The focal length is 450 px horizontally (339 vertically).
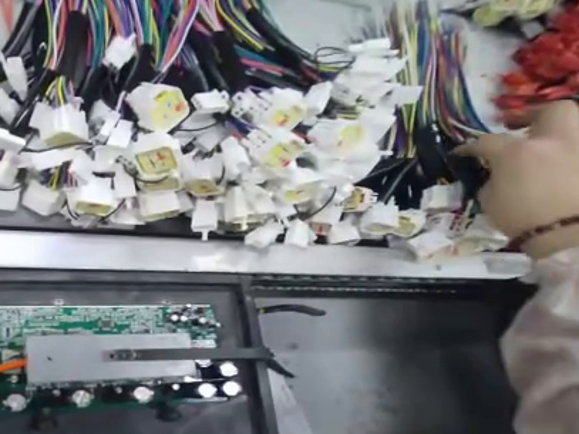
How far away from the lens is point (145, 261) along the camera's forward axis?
33.0cm

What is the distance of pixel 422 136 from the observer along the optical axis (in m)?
0.530

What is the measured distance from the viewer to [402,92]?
453 mm

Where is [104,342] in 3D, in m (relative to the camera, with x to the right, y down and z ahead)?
(-0.106, 0.097, 0.246)

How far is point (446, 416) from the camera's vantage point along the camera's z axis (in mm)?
549

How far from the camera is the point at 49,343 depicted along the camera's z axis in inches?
8.91

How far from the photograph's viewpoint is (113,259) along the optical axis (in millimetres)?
314

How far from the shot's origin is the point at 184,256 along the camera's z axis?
0.354 metres

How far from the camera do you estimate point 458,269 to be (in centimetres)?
50.6

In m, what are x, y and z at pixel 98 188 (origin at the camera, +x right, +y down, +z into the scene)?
(-0.122, -0.031, 0.294)

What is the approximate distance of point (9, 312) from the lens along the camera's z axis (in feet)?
0.816
